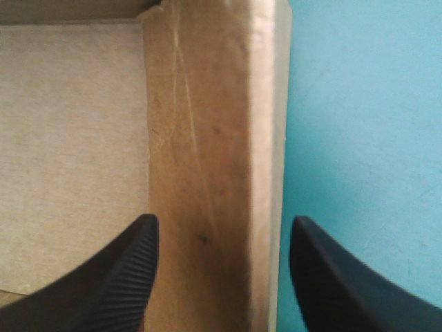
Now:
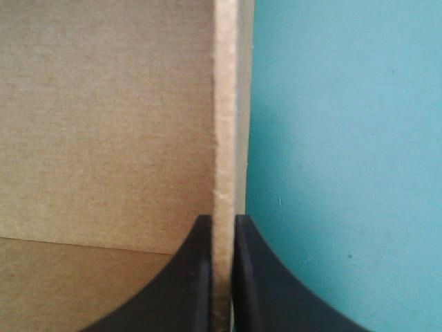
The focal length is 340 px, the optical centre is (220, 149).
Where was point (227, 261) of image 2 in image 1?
moved
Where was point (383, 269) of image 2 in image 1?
out of view
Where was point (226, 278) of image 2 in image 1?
moved
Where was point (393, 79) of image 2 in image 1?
out of view
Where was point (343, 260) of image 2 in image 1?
out of view
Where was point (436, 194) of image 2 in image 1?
out of view
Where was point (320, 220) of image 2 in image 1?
out of view
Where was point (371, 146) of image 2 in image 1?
out of view
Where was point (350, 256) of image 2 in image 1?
out of view
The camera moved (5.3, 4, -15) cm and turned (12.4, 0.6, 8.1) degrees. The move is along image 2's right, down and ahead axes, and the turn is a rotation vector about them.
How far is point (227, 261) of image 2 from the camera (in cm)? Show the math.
Match in image 1: it moved, so can't triangulate
Depth ~ 9.5 cm
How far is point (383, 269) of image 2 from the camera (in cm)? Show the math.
Match in image 1: out of view, so can't triangulate
Depth ~ 29.5 cm
